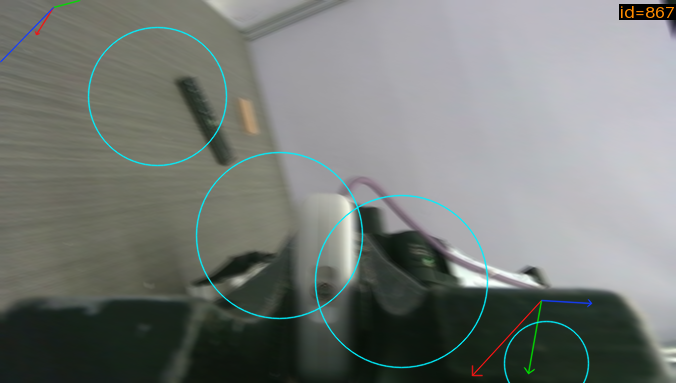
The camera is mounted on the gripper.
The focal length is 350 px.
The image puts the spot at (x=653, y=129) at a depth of 74 cm.
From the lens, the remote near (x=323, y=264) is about 9 cm away.
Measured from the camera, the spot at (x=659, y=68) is 74 cm away.
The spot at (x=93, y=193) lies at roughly 34 cm from the camera.
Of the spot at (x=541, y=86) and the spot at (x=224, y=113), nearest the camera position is the spot at (x=224, y=113).
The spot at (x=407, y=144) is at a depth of 85 cm.
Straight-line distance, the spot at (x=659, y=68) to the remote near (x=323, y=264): 99 cm.
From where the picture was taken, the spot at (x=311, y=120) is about 90 cm away.
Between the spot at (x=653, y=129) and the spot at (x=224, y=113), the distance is 91 cm.
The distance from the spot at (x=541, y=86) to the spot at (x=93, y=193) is 88 cm.
